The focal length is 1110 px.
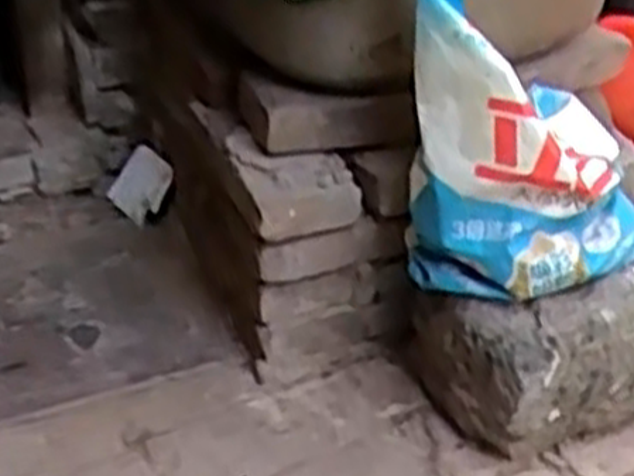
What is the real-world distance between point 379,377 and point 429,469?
14.5 cm

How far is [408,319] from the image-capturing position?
1.268 metres

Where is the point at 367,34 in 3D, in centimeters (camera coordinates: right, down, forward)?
(4.9, -19.6, 106.7)

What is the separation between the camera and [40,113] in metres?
1.554

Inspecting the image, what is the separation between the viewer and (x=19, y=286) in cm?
140.0

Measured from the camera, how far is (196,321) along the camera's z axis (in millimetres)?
1316

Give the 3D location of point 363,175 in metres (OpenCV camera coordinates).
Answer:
(0.050, -0.066, 1.175)

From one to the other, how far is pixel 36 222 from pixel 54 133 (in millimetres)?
123

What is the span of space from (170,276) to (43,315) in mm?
154

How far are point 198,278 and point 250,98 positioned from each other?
0.285m

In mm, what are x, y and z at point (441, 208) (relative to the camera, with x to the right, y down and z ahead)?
(120, -29, 1067)

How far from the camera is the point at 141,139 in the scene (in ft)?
4.830

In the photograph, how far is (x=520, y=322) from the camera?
108.3 cm

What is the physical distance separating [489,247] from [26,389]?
543mm

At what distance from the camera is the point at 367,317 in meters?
1.266

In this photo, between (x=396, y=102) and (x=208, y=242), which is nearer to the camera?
(x=396, y=102)

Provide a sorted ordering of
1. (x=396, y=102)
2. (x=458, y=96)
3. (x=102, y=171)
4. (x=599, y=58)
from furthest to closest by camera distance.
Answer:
(x=102, y=171), (x=599, y=58), (x=396, y=102), (x=458, y=96)

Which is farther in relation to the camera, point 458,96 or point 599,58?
point 599,58

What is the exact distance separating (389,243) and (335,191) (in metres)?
0.102

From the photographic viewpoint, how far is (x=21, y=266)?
1465 millimetres

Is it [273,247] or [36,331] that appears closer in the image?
[273,247]

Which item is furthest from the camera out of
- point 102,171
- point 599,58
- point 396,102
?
point 102,171

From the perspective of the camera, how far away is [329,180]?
3.717ft
